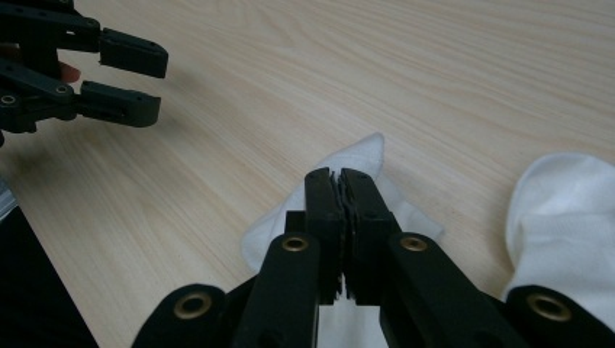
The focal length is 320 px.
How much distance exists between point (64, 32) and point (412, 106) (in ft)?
0.748

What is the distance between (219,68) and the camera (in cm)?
26.9

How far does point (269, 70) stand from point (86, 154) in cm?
16.2

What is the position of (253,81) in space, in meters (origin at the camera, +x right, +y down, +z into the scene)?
(-0.043, -0.074, 0.254)

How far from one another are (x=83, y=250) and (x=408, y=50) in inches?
10.70

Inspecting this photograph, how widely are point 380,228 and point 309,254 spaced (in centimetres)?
1.8

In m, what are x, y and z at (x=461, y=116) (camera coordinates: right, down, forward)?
(0.101, -0.037, 0.204)

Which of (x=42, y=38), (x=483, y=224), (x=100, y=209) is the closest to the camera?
(x=483, y=224)

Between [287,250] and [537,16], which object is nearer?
[287,250]

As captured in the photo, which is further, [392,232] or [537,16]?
[537,16]

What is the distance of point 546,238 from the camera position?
0.143 metres

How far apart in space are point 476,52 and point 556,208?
0.125 meters

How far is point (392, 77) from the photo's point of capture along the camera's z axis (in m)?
0.230

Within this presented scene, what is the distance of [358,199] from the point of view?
80mm

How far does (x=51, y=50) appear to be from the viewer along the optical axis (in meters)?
0.199

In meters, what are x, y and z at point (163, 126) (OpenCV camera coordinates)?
(-0.114, -0.037, 0.250)

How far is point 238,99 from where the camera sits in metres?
0.248

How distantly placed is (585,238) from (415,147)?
0.308 feet

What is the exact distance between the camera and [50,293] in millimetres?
279

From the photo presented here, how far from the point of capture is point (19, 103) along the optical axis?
0.156 meters

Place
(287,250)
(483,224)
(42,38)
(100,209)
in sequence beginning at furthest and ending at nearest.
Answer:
(100,209) > (42,38) > (483,224) > (287,250)

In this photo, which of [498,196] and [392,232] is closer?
[392,232]

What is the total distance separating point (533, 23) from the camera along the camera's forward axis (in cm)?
22.9
